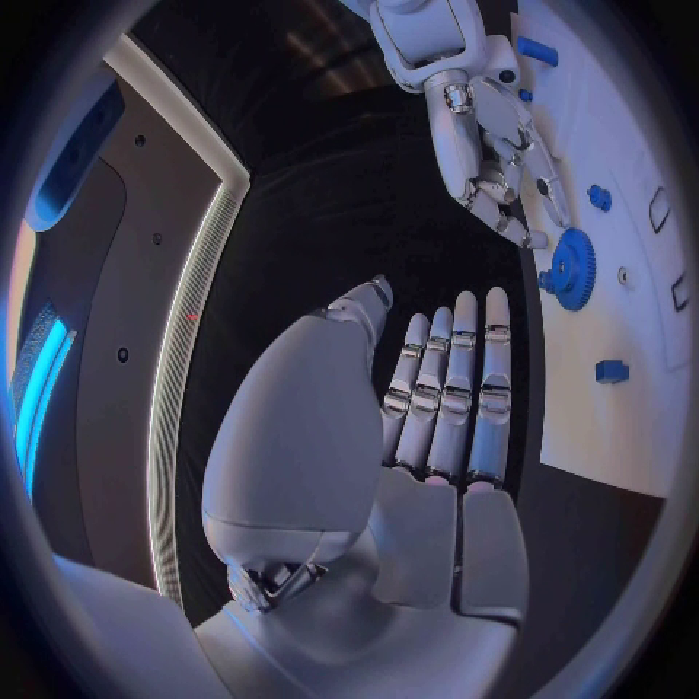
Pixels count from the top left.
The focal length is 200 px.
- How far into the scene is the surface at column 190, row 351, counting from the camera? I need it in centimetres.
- 109.4 cm
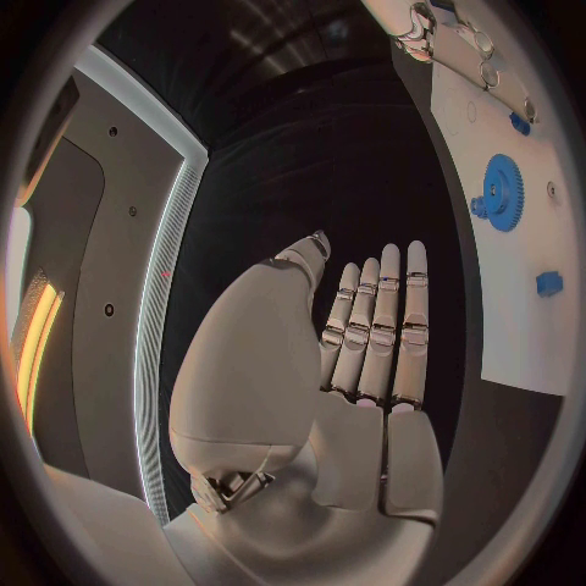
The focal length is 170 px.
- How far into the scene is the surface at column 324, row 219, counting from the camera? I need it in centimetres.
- 65.1 cm
